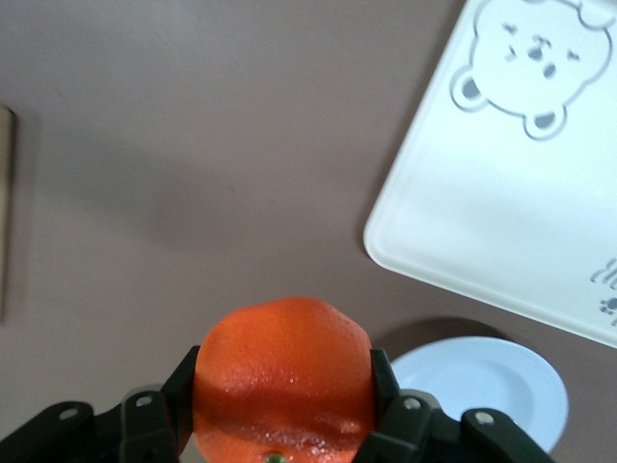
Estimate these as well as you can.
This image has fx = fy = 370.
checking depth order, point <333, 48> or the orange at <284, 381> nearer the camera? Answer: orange at <284, 381>
